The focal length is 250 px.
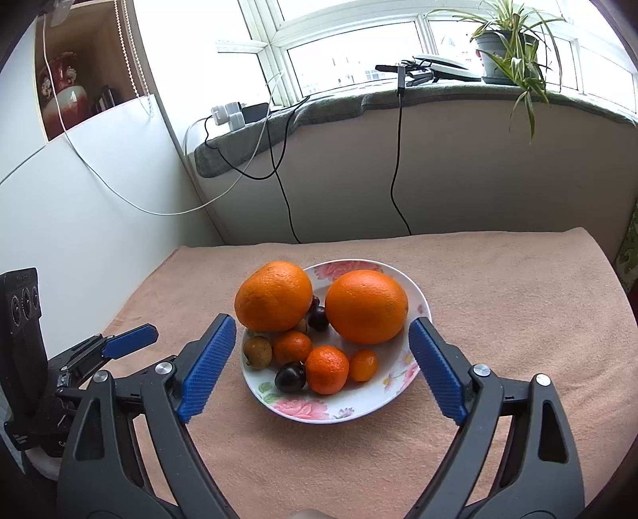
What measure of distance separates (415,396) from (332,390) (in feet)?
0.221

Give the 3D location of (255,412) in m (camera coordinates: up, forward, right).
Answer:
(-0.145, 0.183, -0.059)

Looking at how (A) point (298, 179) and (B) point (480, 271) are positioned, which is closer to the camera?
(B) point (480, 271)

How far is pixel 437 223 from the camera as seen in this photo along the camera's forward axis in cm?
43.1

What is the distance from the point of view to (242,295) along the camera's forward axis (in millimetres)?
198

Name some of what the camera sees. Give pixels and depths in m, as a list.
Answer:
- dark plums [290, 377]: 0.171 m
- desk [518, 319]: 0.172 m
- small tangerines [326, 369]: 0.165 m
- flowered plate [373, 397]: 0.151 m
- brown kiwi [257, 351]: 0.191 m

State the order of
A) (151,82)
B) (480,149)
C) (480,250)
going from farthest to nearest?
(151,82) > (480,149) > (480,250)

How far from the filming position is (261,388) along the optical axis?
179 mm

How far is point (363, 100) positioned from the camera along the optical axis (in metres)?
0.343

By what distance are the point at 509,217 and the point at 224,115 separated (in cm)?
63.7

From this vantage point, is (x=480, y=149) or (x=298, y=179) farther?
(x=298, y=179)

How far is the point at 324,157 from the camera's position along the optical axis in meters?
0.425

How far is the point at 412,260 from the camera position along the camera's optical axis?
0.933ft

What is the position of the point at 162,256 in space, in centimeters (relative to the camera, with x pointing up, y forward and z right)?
(-0.9, 49.0, -37.2)

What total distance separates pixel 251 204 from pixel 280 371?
1.457 ft

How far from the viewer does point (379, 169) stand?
0.407 metres

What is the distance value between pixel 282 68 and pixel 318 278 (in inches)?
45.16

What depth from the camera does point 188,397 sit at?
0.061 m
